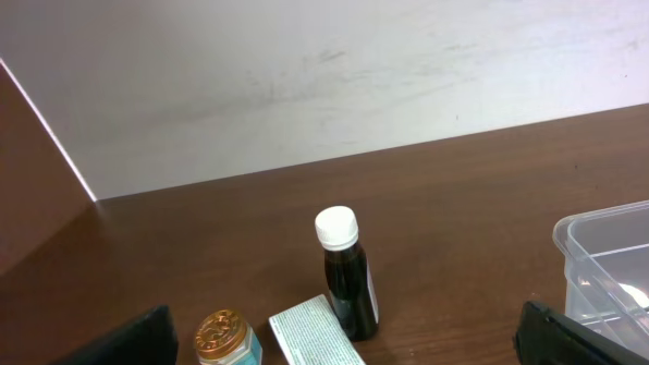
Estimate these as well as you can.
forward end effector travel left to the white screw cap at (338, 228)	0.143 metres
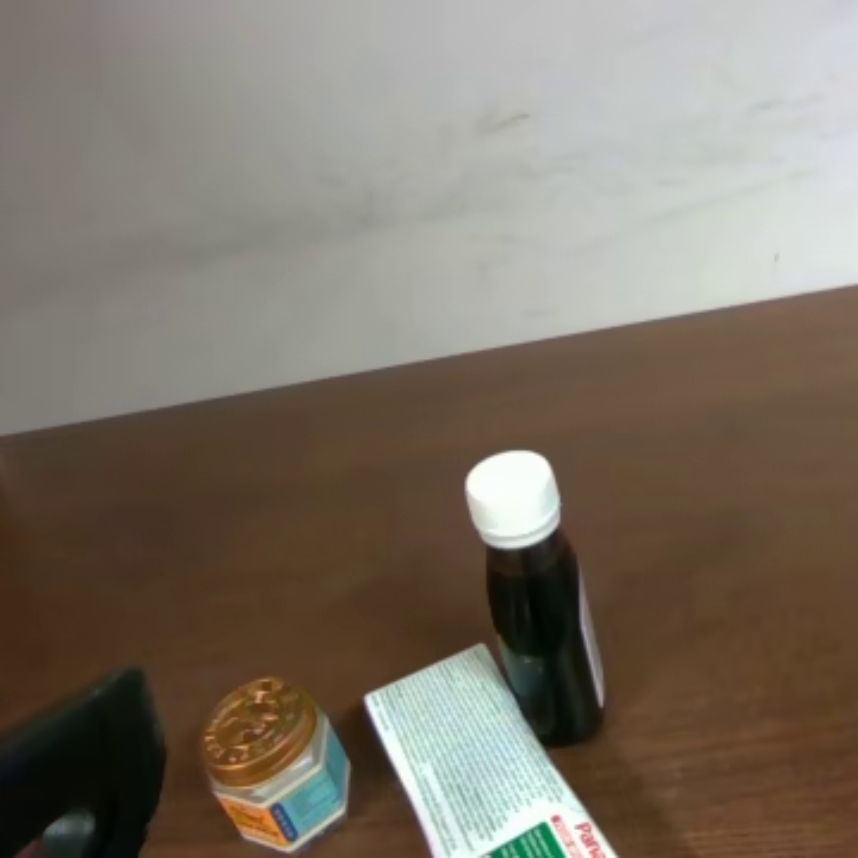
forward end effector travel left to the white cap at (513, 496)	0.144 metres
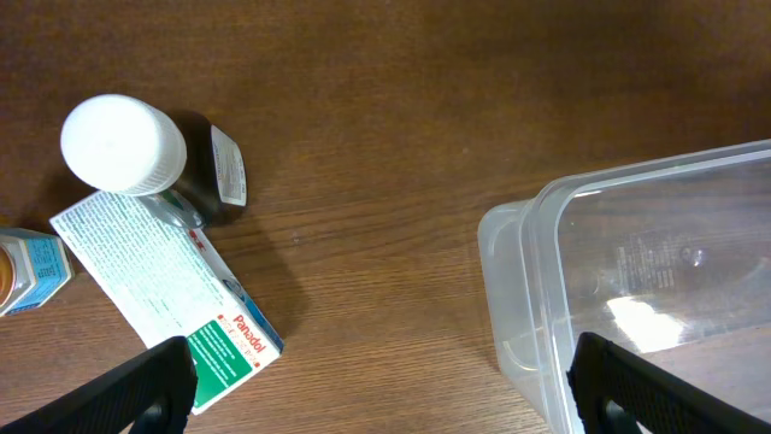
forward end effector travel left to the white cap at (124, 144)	0.045 metres
